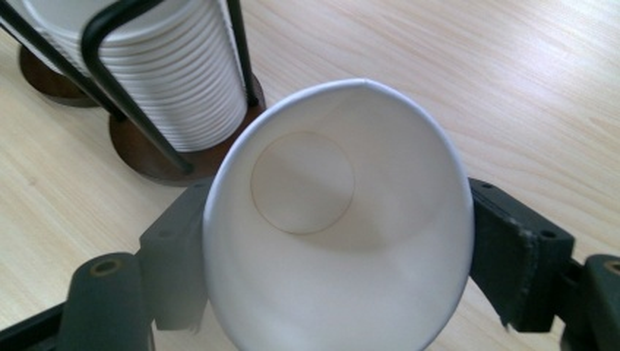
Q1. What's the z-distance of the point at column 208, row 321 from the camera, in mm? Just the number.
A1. 180

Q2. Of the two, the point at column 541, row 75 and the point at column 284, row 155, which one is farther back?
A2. point at column 541, row 75

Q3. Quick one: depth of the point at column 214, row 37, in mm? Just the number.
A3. 147

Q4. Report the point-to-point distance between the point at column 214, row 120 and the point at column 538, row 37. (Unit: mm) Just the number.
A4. 269

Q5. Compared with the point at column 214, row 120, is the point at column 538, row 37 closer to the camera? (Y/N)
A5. N

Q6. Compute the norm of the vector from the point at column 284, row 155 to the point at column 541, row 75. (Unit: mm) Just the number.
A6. 235

